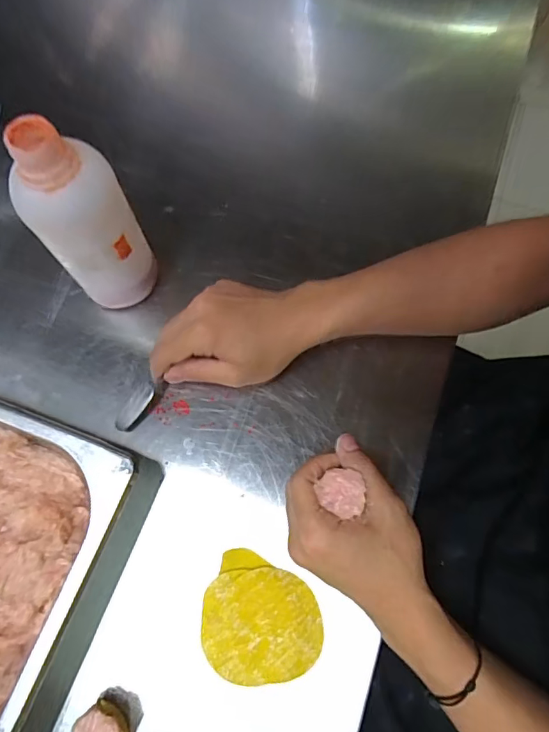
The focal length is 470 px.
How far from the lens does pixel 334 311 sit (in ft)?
1.24

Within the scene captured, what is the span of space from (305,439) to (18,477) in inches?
9.07

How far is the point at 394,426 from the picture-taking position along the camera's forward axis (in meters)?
0.42

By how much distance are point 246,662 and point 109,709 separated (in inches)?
4.07

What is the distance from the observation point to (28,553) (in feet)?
1.09

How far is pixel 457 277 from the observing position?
0.39 m

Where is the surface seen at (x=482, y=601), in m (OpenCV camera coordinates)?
(0.167, 0.189, 0.375)

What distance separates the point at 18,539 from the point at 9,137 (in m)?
0.28

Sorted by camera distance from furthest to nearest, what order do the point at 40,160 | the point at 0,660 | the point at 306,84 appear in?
the point at 306,84 → the point at 0,660 → the point at 40,160

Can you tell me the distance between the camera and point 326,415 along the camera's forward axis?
0.42 m

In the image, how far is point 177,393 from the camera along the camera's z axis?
0.42 metres

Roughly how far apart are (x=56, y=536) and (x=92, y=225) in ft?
0.77

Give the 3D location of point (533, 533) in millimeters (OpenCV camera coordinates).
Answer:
(205, 132, 371)

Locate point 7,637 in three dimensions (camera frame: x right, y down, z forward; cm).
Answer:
(-18.8, 19.0, 32.2)

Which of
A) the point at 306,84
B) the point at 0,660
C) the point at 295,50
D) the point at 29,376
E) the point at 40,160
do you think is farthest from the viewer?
the point at 306,84

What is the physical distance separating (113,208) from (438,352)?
1.023 feet

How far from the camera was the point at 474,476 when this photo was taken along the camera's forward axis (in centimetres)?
43.2

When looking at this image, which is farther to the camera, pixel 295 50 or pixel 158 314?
pixel 295 50

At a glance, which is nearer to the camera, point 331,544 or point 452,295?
point 331,544

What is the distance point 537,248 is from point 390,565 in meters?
0.27

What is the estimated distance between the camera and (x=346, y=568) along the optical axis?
0.32 meters

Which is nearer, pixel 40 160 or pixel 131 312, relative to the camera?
pixel 40 160

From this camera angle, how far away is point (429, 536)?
0.43 m
